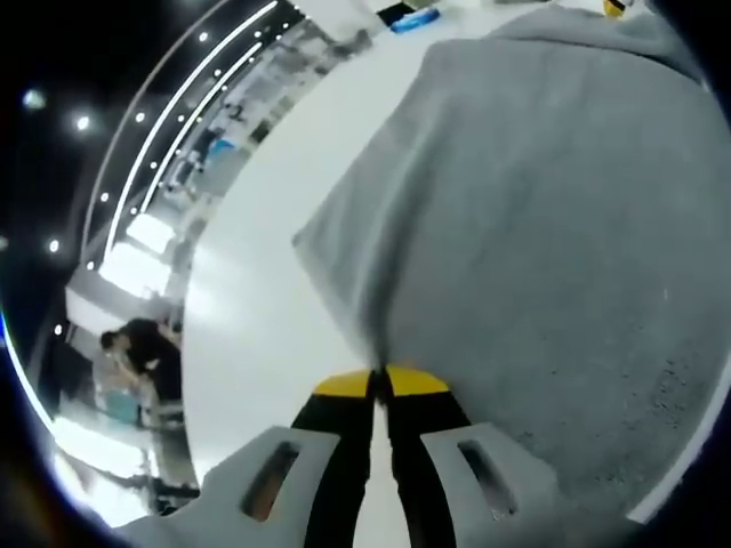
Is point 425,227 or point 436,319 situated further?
point 425,227

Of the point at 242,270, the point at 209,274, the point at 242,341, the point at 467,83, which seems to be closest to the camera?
the point at 467,83

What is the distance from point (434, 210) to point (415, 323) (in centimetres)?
7.6

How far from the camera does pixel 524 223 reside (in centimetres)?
11.5

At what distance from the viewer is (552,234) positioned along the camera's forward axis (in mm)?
103

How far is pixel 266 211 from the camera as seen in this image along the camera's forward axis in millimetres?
363

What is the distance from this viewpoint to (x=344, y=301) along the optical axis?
16.8 centimetres

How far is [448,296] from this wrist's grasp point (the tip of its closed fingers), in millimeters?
55

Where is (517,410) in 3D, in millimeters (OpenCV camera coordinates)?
(65, 64, 81)

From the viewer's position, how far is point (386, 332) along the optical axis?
0.138 meters

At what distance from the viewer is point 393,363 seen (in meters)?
0.127

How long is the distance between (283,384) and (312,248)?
0.409ft

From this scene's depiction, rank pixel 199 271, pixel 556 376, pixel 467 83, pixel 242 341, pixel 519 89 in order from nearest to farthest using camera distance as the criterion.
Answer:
pixel 556 376, pixel 519 89, pixel 467 83, pixel 242 341, pixel 199 271

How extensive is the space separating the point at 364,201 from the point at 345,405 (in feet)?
0.544

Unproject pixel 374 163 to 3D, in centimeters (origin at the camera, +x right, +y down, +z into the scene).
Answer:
(0.0, -10.3, 22.3)

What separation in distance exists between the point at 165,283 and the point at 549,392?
3.156 meters

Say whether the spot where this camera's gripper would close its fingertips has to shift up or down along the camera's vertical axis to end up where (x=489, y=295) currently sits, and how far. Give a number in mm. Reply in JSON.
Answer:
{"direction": "up", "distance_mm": 37}

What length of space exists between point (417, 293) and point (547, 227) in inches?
3.33

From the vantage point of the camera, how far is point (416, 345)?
0.410ft

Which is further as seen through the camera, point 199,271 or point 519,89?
point 199,271

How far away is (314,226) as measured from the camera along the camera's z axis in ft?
0.765

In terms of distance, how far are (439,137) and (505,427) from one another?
21.0 centimetres

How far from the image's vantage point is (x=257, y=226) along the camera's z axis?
36.2 centimetres

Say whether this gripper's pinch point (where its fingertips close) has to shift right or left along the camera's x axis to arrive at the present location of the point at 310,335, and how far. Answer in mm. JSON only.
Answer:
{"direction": "left", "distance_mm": 47}

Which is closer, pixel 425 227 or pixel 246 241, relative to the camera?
pixel 425 227

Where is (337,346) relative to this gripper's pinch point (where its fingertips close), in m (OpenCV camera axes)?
(-0.022, 0.002, 0.034)

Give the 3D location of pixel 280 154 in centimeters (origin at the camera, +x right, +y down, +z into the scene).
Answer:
(-21.7, -26.4, 48.9)
